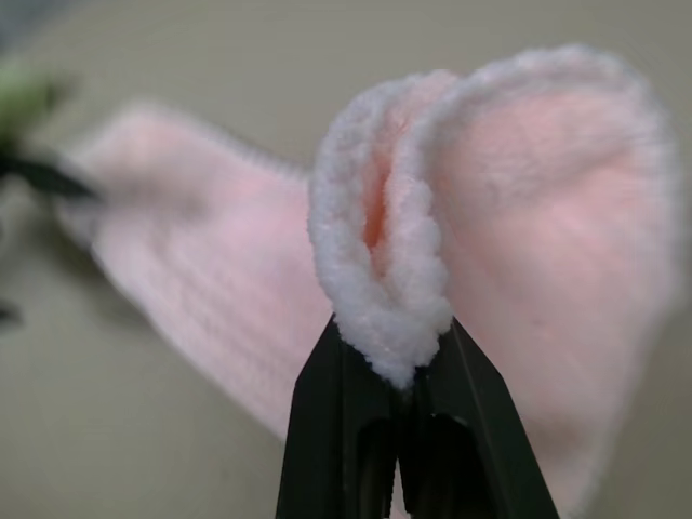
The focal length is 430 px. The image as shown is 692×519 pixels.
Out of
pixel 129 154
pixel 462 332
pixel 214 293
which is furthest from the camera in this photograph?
pixel 129 154

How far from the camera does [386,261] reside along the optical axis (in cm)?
7.3

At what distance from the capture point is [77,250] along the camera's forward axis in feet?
0.894

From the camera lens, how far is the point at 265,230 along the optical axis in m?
0.231

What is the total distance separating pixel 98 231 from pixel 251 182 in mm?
102

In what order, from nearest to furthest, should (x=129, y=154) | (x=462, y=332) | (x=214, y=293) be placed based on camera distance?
(x=462, y=332) < (x=214, y=293) < (x=129, y=154)

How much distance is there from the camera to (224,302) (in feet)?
0.693

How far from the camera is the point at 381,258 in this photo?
73 mm

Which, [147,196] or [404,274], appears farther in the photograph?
[147,196]

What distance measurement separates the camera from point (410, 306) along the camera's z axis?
0.068 meters

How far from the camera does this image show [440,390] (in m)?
0.060

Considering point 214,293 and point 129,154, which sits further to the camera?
point 129,154

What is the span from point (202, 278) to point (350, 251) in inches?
6.72

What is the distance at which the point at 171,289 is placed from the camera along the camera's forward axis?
0.225m

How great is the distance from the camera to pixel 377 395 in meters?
0.060

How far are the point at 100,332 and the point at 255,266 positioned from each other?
3.76 inches

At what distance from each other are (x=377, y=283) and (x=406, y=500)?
0.035 meters

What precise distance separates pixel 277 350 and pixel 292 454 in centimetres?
13.6

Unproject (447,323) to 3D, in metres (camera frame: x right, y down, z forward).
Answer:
(0.017, 0.010, 0.068)

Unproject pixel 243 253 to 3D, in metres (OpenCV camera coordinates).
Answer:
(-0.051, -0.003, 0.225)

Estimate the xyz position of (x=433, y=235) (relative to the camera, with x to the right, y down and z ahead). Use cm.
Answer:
(1.6, -0.4, 7.5)
